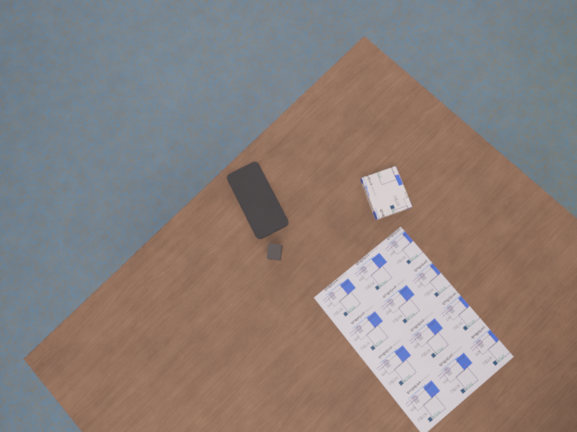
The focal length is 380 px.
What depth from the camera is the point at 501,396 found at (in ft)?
2.18

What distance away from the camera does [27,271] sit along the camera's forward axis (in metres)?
1.62

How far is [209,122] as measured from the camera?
5.560 ft

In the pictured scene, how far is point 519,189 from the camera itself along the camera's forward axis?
72.1cm

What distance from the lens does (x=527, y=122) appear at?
5.352 ft

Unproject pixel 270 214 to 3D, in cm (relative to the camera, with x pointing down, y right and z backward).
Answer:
(-0.3, -3.3, -72.6)

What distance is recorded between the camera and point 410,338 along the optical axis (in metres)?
0.69

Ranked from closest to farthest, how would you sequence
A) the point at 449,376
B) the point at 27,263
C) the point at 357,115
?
the point at 449,376 → the point at 357,115 → the point at 27,263

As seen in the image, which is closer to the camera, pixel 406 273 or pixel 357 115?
pixel 406 273

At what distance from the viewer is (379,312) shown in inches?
27.38

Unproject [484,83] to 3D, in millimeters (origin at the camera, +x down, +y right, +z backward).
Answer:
(-577, 853, -1668)

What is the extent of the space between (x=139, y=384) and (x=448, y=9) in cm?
190.1

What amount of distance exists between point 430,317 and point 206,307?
0.41 m

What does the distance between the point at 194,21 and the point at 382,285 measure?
1610 millimetres

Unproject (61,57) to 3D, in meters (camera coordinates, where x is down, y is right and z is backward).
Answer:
(-0.739, -1.054, -1.780)

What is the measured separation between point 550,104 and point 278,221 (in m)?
1.54

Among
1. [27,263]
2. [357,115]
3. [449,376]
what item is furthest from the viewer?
[27,263]

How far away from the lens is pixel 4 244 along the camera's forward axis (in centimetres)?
164.6

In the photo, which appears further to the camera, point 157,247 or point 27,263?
point 27,263

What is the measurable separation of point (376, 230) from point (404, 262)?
0.256 ft

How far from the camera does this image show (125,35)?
178.3cm

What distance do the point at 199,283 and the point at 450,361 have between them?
1.555 feet

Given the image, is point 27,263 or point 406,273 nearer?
point 406,273
